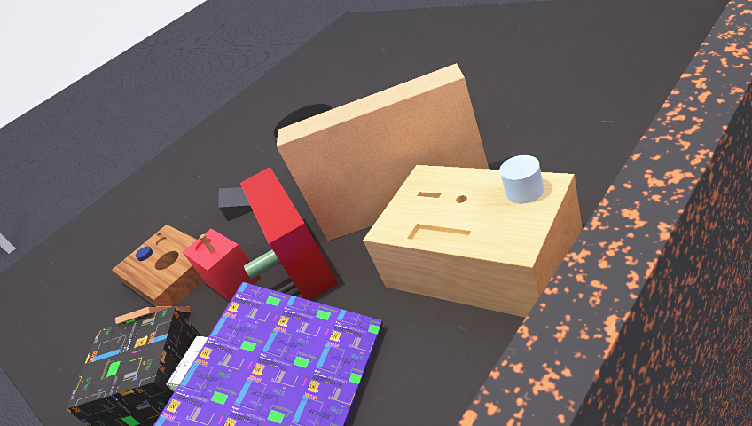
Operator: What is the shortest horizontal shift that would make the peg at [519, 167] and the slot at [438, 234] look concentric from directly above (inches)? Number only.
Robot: 3.6
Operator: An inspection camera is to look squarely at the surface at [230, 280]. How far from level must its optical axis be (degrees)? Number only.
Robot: 0
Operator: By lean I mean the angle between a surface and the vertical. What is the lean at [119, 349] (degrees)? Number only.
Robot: 90
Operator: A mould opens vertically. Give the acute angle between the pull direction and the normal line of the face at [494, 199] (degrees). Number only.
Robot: 0
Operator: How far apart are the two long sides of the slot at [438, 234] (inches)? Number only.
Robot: 0.8
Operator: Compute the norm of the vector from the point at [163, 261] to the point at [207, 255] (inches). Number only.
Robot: 5.2
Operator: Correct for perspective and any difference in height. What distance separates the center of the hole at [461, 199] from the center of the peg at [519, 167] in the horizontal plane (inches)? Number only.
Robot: 2.4
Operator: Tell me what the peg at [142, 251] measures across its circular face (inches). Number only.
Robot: 0.9
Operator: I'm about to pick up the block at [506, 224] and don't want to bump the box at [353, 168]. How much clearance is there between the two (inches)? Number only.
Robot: 0.4
